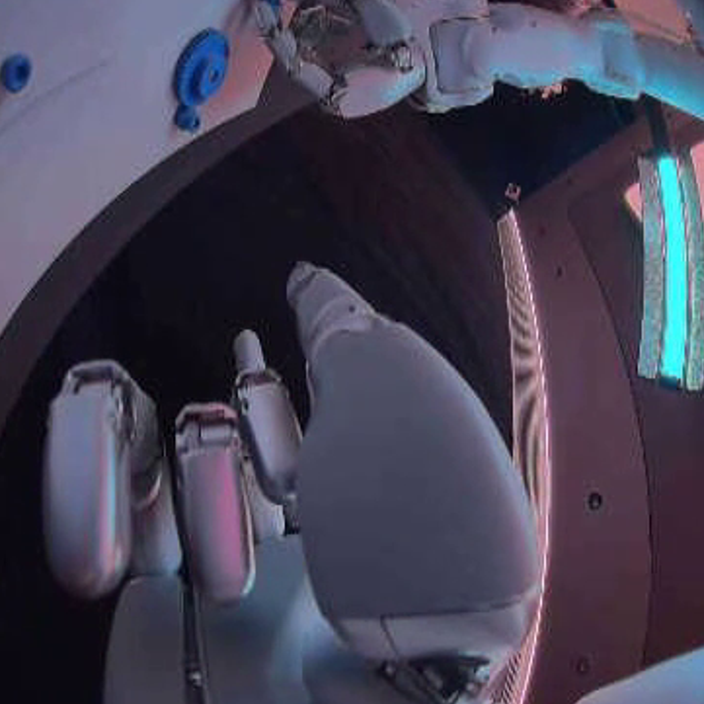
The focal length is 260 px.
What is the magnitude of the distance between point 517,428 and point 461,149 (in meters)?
2.096

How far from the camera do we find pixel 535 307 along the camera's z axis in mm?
1886

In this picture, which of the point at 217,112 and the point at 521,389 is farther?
the point at 521,389

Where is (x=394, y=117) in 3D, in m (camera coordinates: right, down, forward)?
(0.317, -1.286, 1.540)

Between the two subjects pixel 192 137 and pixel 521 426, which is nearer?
pixel 192 137

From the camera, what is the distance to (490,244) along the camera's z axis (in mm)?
2228

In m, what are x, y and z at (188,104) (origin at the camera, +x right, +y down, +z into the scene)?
(-0.143, -0.187, 0.171)

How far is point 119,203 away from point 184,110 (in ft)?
0.316

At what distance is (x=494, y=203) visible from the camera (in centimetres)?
250.7

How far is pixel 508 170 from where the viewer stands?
2237 mm

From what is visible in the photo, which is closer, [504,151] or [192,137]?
[192,137]

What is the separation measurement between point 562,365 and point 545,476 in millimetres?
631

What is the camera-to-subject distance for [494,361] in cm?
163.8

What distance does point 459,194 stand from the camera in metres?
1.954

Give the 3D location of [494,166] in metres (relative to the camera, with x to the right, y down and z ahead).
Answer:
(1.471, -1.525, 2.253)

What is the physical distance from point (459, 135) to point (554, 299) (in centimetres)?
148.4

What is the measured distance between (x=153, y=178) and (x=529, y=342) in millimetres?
2286

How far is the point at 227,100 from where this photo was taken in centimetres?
24.1

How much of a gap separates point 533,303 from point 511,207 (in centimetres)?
112.4

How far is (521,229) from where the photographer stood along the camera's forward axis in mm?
2285

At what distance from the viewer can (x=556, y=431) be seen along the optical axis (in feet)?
4.527
